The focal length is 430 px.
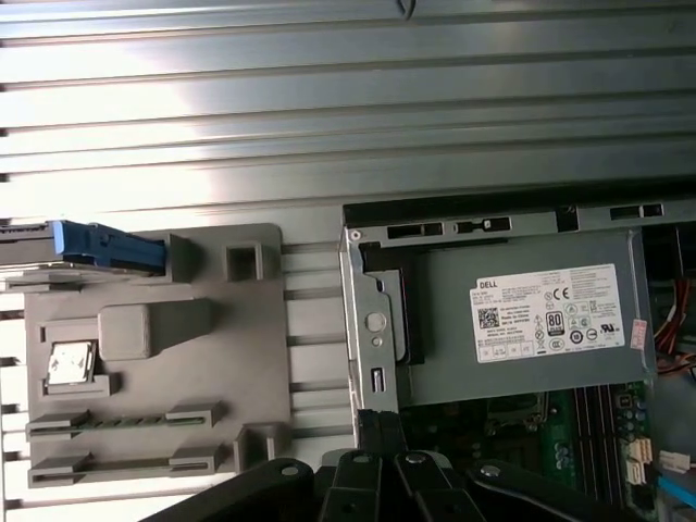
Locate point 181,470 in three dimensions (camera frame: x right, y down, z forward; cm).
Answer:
(-13.2, 16.1, 33.7)

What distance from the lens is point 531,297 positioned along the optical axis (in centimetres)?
21.9

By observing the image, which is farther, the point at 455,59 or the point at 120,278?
the point at 455,59

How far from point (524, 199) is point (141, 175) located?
316 mm

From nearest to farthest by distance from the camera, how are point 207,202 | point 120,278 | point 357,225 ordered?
point 357,225 < point 120,278 < point 207,202

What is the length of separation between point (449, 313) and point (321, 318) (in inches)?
6.82

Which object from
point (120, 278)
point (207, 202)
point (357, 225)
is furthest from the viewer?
point (207, 202)

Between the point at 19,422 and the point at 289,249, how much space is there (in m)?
0.27

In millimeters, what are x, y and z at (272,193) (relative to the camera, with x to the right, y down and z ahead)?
(-66, -64, 375)

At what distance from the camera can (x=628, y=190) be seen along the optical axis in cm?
21.3

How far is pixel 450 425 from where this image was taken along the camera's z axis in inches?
13.73

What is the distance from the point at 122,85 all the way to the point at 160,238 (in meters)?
0.16

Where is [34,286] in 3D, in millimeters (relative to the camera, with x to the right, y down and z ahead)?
(-239, 15, 323)

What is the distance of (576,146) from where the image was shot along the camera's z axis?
1.259 ft

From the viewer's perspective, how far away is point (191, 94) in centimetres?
37.7

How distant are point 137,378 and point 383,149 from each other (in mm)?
288

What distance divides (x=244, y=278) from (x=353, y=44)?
9.05 inches

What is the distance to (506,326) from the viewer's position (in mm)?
218

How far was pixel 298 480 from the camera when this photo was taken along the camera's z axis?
0.325 ft

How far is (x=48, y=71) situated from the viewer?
374 mm

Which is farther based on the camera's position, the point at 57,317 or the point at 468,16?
the point at 468,16

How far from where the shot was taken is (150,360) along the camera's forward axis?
14.21 inches

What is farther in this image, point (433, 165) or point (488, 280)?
point (433, 165)
